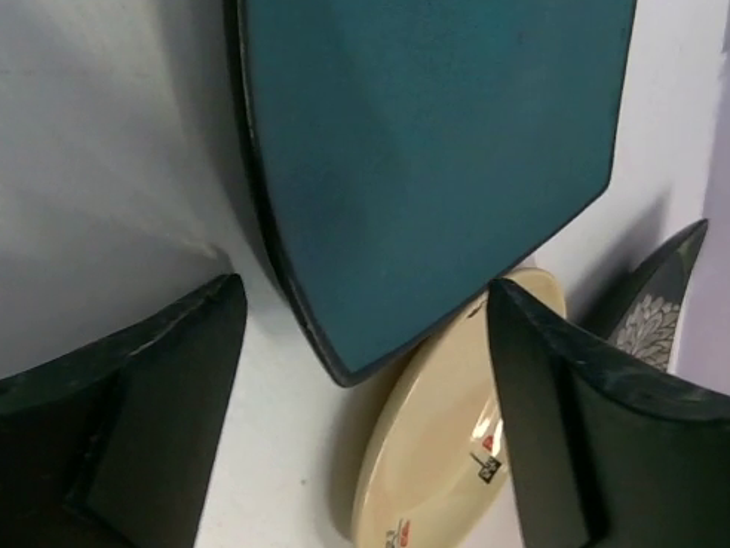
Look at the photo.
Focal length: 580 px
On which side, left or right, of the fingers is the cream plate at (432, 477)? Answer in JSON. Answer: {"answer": "right"}
